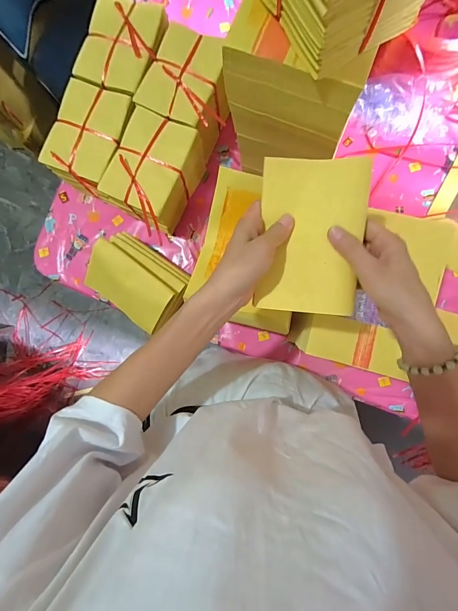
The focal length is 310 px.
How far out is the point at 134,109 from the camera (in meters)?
0.527

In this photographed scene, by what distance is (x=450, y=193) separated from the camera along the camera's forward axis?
2.001 ft

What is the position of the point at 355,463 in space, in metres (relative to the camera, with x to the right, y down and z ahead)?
(0.102, 0.128, 0.248)

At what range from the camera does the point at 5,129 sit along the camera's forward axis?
4.014 feet

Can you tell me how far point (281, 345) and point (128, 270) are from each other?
321 millimetres

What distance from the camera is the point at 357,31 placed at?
296 mm

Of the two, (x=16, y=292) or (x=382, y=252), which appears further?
(x=16, y=292)

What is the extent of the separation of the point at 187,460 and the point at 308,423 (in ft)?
0.447

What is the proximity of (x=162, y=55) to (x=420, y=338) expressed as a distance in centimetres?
60.0

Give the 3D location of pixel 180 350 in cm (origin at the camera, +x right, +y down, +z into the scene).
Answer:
(-5.0, 4.6, 31.8)

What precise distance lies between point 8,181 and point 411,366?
5.845 feet

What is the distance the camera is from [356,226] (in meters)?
0.320

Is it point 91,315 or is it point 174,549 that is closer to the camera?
point 174,549

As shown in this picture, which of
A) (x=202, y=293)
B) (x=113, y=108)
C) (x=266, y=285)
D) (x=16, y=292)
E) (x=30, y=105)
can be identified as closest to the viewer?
(x=202, y=293)

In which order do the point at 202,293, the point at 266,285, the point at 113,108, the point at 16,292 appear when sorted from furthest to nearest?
the point at 16,292 → the point at 113,108 → the point at 266,285 → the point at 202,293

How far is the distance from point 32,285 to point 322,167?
147.3 centimetres

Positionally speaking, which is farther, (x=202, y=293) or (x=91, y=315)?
(x=91, y=315)

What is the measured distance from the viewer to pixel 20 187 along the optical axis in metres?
1.448

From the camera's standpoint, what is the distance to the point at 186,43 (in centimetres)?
53.0

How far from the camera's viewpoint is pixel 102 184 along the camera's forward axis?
1.711 feet

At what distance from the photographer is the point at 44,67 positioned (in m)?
1.057

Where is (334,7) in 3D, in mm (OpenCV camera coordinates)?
(90, -252, 259)

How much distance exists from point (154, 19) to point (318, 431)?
0.696 m
